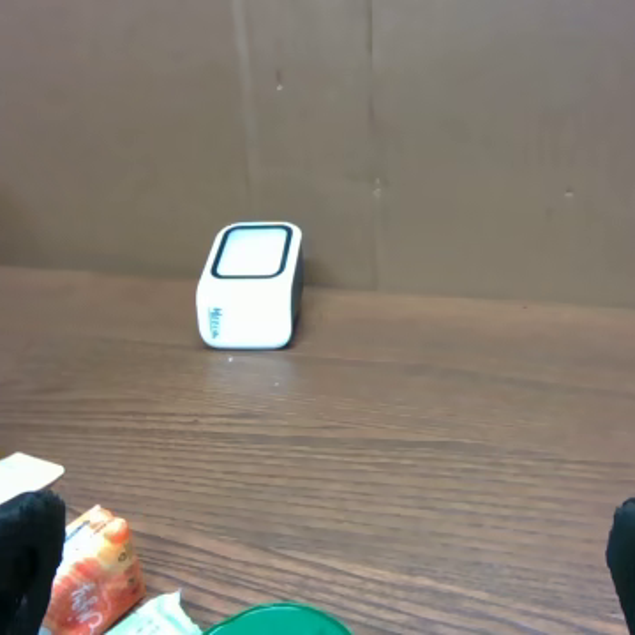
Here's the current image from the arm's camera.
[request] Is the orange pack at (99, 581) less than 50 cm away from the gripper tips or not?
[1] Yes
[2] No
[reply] 1
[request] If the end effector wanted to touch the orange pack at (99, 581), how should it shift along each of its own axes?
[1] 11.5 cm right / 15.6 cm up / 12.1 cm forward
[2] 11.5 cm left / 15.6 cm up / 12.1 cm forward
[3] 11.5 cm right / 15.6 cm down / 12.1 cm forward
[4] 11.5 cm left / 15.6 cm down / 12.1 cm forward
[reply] 4
